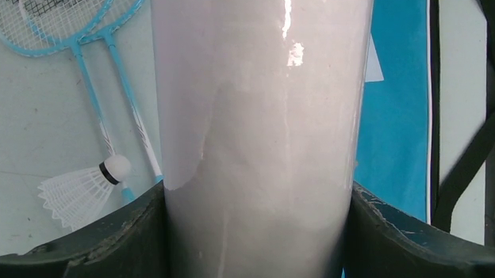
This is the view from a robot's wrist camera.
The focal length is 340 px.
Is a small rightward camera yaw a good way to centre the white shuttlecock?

no

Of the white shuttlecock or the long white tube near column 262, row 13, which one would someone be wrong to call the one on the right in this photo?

the white shuttlecock

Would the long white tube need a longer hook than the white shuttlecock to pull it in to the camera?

no

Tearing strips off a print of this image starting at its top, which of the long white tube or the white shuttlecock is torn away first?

the long white tube

